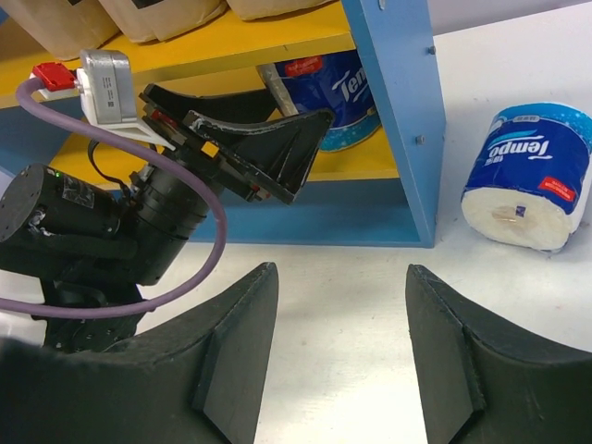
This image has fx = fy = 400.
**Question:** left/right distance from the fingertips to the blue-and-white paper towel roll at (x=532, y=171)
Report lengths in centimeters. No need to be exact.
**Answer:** 16 cm right

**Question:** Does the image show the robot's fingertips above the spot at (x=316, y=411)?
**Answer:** yes

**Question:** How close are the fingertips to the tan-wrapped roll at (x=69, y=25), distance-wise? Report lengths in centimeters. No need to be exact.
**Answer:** 34 cm

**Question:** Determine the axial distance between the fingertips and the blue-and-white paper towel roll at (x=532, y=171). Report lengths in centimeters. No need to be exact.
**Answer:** 17 cm

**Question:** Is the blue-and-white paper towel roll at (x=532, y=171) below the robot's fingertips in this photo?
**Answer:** no

